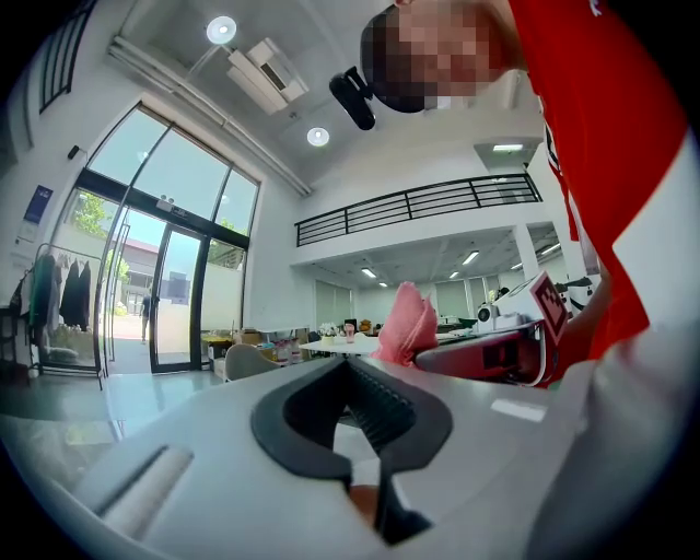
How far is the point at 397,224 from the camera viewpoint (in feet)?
10.91

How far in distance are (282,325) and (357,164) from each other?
475.9 centimetres

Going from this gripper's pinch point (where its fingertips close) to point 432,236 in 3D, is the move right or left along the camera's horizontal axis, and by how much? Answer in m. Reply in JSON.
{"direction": "right", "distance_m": 1.686}

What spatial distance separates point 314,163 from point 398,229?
12.375ft

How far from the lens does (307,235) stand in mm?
4486

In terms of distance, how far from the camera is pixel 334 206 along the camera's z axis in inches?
168.69

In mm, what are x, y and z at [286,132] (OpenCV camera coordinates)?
(-1679, -4074, 3615)

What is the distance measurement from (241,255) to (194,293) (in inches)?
52.22

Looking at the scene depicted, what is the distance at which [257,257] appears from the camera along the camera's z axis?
338.2 centimetres

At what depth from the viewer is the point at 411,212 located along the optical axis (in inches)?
133.01

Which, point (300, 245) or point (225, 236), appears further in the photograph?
point (300, 245)

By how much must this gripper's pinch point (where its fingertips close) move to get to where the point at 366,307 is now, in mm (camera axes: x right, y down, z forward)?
(933, 1297, 7287)

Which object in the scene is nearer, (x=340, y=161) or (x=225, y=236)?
(x=225, y=236)

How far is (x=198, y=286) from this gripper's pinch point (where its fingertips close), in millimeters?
3418

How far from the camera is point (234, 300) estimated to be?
3.03 meters

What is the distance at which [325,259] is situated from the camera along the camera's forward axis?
402.3 centimetres

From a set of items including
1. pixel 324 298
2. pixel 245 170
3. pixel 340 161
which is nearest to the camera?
pixel 245 170

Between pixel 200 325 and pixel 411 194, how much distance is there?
16.476 ft

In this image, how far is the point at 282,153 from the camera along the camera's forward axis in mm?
4089

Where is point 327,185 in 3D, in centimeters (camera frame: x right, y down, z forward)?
(-54.6, -274.4, 451.6)

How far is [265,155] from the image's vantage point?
327.9 cm

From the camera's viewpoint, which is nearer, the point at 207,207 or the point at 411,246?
the point at 207,207

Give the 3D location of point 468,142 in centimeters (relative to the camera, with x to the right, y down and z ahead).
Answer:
(322.1, -356.9, 303.4)

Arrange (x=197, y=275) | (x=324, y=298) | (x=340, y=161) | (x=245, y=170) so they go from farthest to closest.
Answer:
(x=324, y=298)
(x=340, y=161)
(x=245, y=170)
(x=197, y=275)

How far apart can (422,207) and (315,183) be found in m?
3.26

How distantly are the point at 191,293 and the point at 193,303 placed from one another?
6.70 inches

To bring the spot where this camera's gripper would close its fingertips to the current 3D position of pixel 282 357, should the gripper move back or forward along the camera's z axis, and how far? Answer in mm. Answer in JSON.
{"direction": "forward", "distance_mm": 2639}
